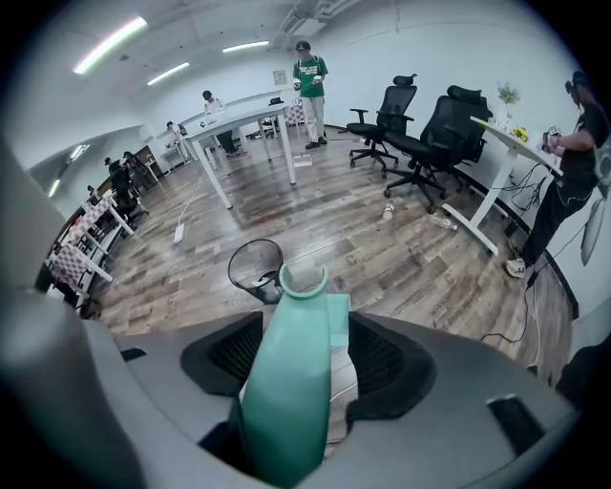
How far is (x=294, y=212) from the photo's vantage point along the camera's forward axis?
3.736ft

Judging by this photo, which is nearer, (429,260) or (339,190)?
(429,260)

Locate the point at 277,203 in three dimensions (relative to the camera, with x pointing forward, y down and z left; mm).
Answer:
(1256, -343, 227)

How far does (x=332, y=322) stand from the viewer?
0.608 meters

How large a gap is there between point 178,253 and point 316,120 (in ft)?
8.972

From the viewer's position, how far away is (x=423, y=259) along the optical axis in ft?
2.353

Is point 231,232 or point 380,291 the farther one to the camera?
point 231,232

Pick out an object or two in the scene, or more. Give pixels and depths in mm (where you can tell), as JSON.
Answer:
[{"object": "can", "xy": [255, 267], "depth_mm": 773}, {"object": "upright teal handle", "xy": [285, 382]}]

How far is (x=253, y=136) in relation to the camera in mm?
3929

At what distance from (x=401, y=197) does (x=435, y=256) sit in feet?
2.027

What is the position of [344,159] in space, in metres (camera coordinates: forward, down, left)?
(1.753, -1.123, -0.556)

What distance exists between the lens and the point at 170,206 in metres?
1.741

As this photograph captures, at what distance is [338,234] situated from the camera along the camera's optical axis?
931 millimetres

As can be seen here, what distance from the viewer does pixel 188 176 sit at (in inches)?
103.55

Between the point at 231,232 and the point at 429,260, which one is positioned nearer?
the point at 429,260

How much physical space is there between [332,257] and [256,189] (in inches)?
46.11

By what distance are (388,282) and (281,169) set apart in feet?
5.745

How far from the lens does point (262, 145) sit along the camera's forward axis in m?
2.952
